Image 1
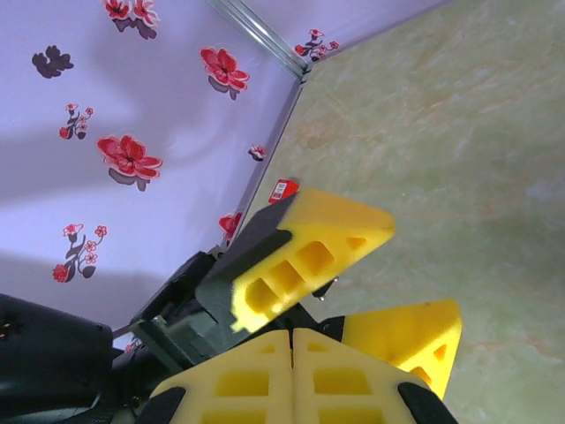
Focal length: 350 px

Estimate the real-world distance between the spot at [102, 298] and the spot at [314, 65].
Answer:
The distance is about 63.2 cm.
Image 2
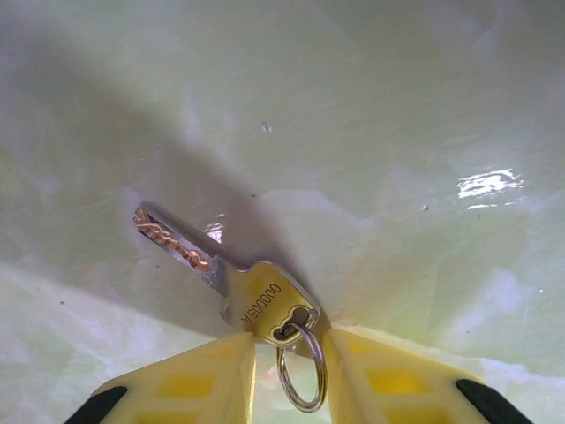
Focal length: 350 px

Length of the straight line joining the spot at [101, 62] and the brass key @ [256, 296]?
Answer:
It comes to 6.4 cm.
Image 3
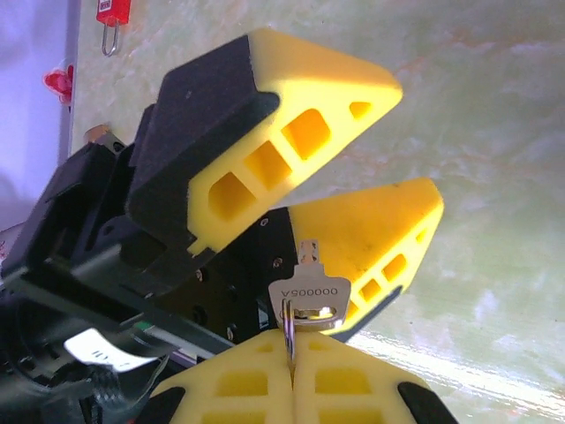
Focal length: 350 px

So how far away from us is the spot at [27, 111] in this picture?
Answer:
52.7 cm, roughly.
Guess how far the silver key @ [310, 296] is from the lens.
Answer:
The silver key @ [310, 296] sits about 9.9 cm away.
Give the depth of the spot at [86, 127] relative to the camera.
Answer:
The camera is 46.5 cm from the spot at [86, 127].
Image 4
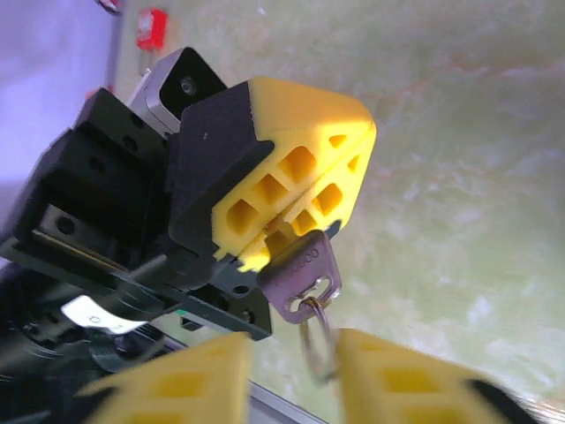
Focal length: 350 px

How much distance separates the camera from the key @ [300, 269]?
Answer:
About 9.5 cm.
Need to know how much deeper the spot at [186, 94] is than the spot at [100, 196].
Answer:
Just about 6.1 cm.
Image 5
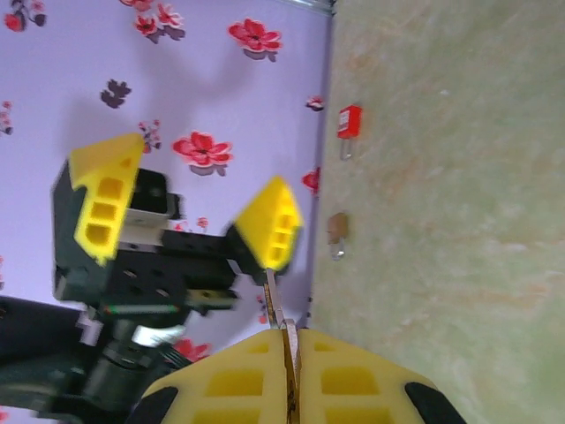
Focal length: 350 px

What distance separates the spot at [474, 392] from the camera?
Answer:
It's roughly 29.6 cm from the lens.
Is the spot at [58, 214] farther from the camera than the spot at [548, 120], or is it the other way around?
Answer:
The spot at [548, 120] is further away.
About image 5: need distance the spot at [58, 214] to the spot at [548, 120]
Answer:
Looks like 33.7 cm.
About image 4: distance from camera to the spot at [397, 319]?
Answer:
Close to 23.6 cm.
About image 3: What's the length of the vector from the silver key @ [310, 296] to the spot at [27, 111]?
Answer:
~61.7 cm
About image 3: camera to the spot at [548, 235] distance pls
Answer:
18.0 cm or so.
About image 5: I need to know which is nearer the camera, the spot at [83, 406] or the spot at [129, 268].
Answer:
The spot at [129, 268] is closer to the camera.
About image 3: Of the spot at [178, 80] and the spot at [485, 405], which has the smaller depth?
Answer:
The closer one is the spot at [178, 80].
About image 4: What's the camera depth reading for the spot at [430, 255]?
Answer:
It's roughly 22.7 cm from the lens.
